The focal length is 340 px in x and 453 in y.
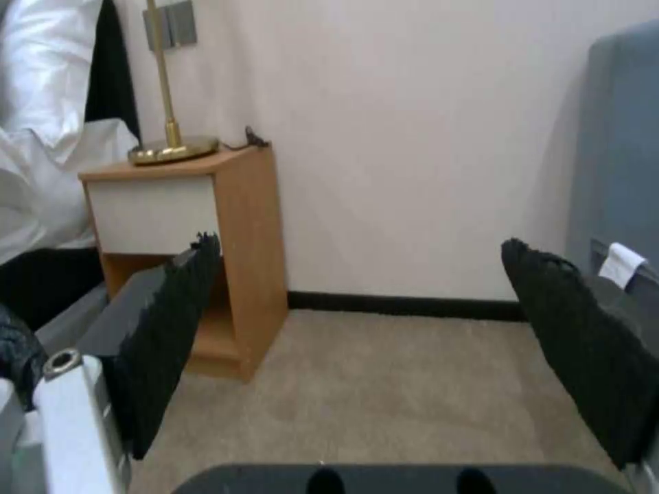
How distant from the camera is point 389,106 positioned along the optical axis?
36.55 inches

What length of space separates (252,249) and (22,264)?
1.679 ft

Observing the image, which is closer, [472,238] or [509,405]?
[509,405]

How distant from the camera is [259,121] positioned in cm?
103.8

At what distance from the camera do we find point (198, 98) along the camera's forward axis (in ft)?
3.518

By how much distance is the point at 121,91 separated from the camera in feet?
3.553

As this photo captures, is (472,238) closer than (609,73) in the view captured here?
No

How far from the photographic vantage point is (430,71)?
34.66 inches

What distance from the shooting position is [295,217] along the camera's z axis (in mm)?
1084

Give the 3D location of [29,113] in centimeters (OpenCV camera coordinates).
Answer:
(-75.8, -25.6, 84.0)

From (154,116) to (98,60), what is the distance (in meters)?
0.187

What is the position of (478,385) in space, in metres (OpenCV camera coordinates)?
(0.358, 0.248, 0.800)

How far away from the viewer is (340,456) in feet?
2.243

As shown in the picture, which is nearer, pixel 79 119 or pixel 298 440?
pixel 298 440

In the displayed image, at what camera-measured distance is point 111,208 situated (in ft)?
2.731

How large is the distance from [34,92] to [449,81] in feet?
3.540

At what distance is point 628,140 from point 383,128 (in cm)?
54.0

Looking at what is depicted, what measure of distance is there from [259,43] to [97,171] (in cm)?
50.6

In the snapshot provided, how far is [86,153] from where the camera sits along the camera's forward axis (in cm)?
93.0

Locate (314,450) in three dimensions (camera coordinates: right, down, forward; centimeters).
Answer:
(-3.3, 31.8, 69.9)

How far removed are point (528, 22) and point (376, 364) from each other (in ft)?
2.427
